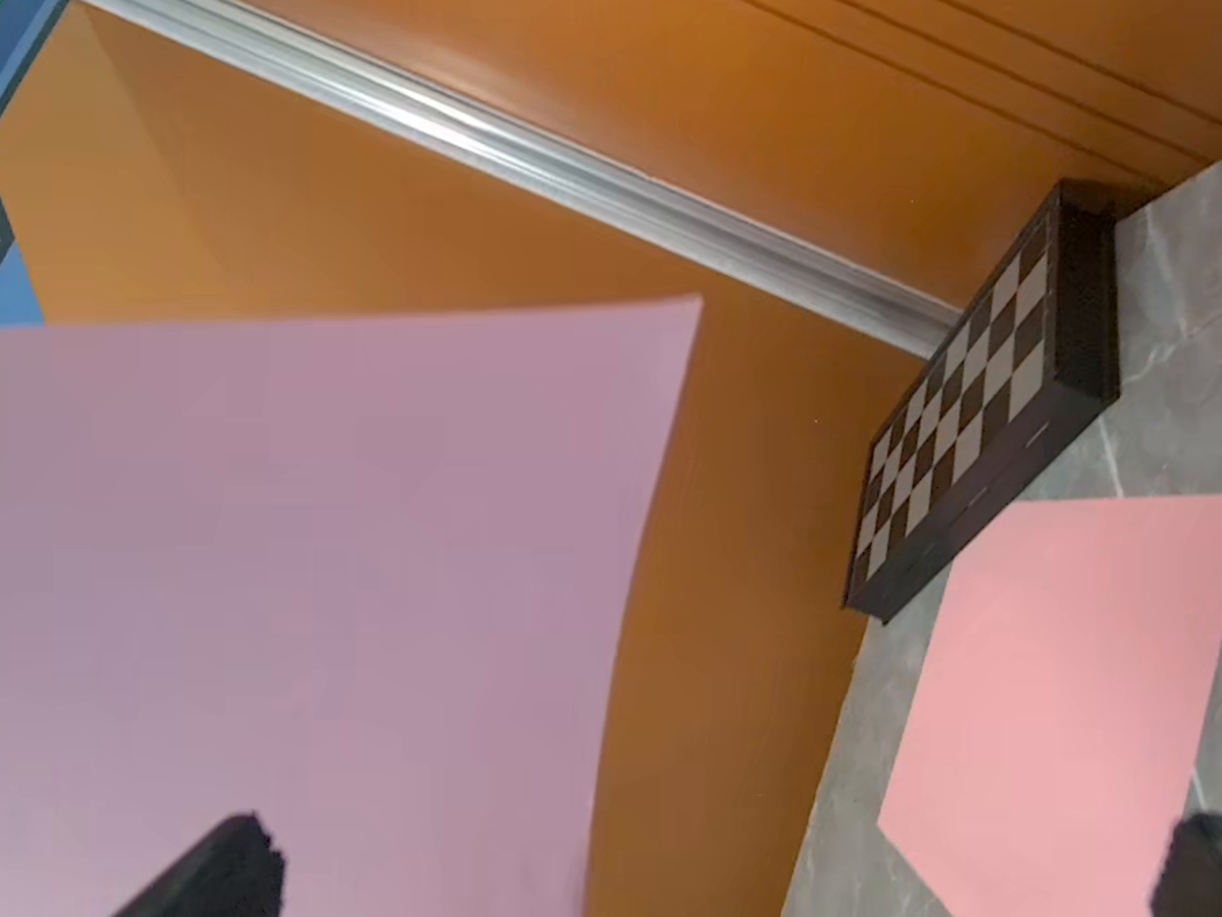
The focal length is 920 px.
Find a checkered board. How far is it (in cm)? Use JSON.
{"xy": [1015, 381], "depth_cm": 55.1}
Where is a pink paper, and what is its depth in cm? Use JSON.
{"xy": [1052, 739], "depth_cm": 44.1}
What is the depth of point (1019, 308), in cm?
59.1
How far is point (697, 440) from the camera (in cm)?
85.6
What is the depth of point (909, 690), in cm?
64.0
